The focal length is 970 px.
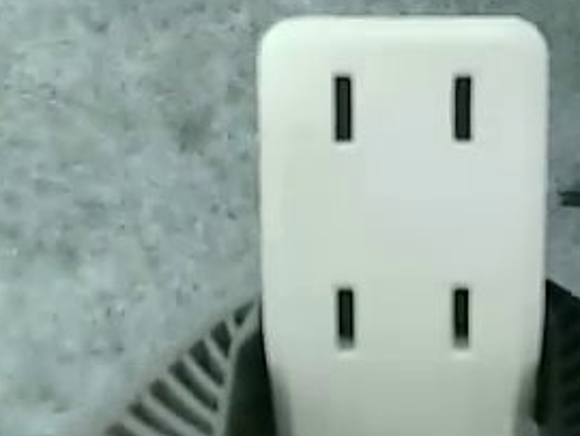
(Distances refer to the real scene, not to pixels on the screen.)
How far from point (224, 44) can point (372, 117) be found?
10.7 centimetres

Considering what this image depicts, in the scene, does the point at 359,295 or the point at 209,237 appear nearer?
the point at 359,295

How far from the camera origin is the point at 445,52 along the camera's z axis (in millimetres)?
103

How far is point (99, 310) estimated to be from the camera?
0.734 ft

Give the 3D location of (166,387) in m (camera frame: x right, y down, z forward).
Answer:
(-0.013, 0.018, 0.108)

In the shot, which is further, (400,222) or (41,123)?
(41,123)

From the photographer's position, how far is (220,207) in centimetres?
21.6

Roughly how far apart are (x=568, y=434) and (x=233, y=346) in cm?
3.9

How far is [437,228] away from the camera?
0.353ft

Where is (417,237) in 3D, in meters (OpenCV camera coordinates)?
(0.014, 0.002, 0.108)

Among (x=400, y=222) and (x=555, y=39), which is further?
(x=555, y=39)

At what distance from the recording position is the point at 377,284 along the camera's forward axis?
0.110m

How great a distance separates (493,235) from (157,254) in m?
0.124

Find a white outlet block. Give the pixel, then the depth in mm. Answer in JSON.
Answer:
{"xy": [402, 183], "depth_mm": 107}

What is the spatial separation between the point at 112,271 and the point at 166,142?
31 mm

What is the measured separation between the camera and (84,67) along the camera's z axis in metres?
0.211

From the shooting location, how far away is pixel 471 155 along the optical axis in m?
0.105

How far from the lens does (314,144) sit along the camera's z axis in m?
0.108
